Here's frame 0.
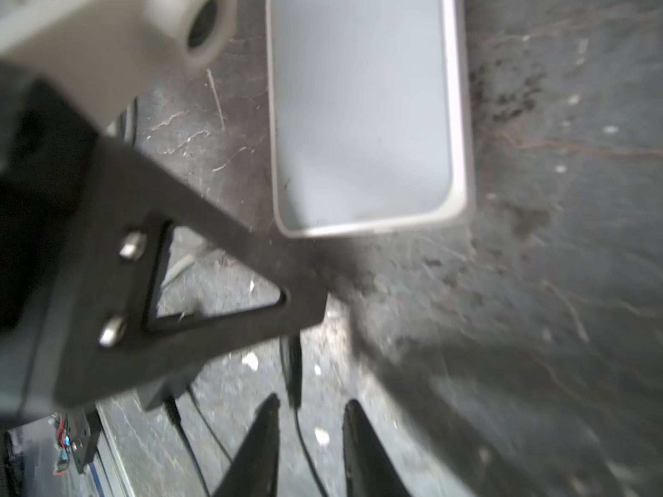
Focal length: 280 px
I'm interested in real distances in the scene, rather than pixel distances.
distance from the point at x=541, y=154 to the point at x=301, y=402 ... 12.9 cm
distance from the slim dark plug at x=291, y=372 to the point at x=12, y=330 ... 10.0 cm
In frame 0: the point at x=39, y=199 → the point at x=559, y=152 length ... 12.9 cm
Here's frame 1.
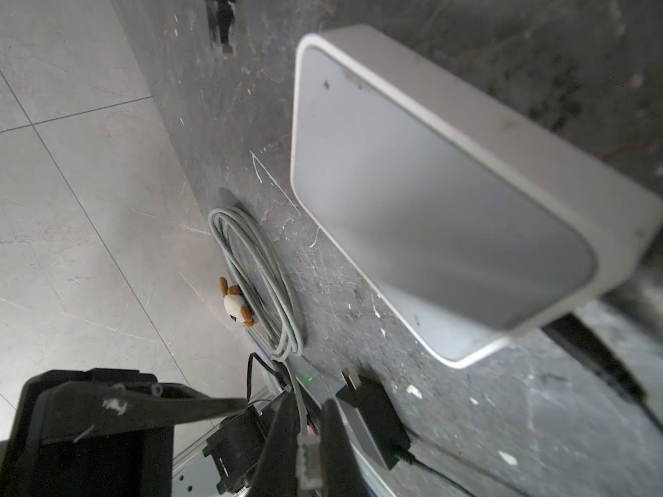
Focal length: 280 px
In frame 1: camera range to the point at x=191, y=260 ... 61.5 cm
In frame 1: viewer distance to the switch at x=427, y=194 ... 7.9 cm
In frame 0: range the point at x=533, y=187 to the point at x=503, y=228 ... 1.3 cm
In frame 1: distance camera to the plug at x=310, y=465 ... 7.2 cm
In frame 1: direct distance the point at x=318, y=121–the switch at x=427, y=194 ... 4.9 cm
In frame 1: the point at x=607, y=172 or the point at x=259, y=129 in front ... the point at x=607, y=172
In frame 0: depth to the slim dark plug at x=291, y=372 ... 13.5 cm
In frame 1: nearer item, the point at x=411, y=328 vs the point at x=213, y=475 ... the point at x=411, y=328
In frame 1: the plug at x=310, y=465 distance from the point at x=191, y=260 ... 62.6 cm
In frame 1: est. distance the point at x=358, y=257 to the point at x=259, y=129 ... 12.3 cm
